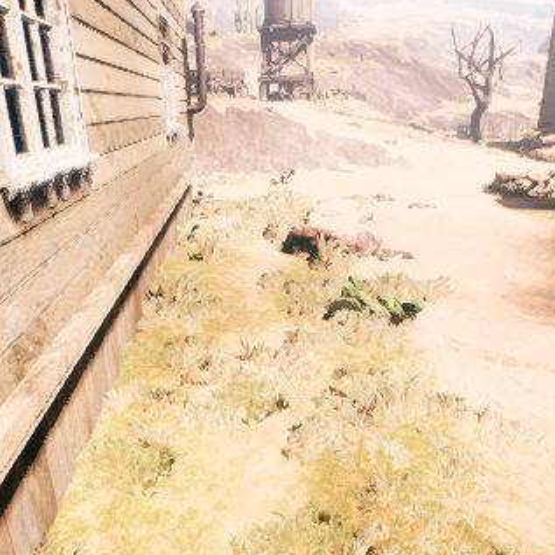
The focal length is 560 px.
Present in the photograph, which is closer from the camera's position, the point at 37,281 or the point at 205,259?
the point at 37,281

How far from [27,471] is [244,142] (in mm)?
16723

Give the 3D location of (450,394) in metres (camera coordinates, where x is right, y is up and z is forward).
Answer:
(1.35, -0.93, 4.26)

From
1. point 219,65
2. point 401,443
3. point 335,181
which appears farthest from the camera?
point 219,65

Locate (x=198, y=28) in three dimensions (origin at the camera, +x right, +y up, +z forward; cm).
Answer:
(-149, 460, 1130)

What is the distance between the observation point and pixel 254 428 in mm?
3960

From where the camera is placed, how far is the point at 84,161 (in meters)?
3.50

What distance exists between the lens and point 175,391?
455 cm

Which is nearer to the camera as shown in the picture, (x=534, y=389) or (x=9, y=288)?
(x=9, y=288)

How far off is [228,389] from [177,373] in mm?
623

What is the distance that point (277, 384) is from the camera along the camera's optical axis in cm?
439

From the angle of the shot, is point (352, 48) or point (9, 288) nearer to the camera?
point (9, 288)

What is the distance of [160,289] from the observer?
6308 millimetres

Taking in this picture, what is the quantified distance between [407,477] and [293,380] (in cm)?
140

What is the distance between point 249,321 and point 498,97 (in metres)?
53.5

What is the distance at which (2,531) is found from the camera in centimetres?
242

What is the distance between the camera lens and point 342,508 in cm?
309

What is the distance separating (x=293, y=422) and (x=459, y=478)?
128 cm

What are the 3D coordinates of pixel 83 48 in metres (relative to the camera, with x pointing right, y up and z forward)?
(-1.32, 1.52, 4.04)

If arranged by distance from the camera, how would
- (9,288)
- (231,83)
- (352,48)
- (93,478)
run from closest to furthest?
1. (9,288)
2. (93,478)
3. (231,83)
4. (352,48)

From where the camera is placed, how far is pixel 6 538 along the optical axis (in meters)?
2.45

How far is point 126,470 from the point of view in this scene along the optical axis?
3.31 meters

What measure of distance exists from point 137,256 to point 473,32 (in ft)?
259
